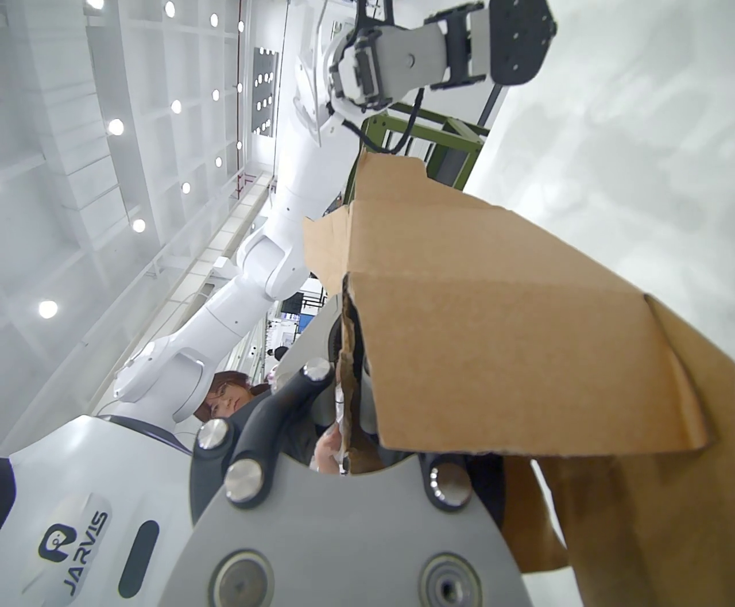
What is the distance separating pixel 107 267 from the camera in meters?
3.743

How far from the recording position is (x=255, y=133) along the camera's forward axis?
568.9 centimetres

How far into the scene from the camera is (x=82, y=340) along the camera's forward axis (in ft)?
11.347

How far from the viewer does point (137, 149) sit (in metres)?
3.700

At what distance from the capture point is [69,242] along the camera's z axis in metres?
3.223

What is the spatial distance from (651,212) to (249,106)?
22.593 ft

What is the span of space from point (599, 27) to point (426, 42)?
22.4cm

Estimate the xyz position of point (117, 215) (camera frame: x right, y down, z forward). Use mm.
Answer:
(-3579, -1016, 3788)

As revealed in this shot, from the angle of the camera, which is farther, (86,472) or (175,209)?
(175,209)

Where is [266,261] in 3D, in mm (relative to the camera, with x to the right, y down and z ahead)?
(-140, -36, 398)

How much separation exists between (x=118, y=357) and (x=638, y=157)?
568.9 cm

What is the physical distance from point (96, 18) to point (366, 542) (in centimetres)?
520.7

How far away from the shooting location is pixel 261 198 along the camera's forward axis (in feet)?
19.682

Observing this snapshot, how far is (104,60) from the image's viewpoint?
303.6cm

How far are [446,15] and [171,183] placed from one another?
5.553 meters

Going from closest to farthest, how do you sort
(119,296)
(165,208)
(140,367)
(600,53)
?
(600,53) → (140,367) → (119,296) → (165,208)

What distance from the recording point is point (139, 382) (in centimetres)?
39.8

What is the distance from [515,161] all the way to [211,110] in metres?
6.207

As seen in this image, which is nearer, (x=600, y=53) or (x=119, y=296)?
(x=600, y=53)

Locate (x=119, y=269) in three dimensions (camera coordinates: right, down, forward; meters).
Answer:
(-3.690, -0.234, 3.949)

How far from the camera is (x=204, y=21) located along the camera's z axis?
4.083m

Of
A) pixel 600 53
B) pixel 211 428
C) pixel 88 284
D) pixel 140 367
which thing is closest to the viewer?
pixel 211 428
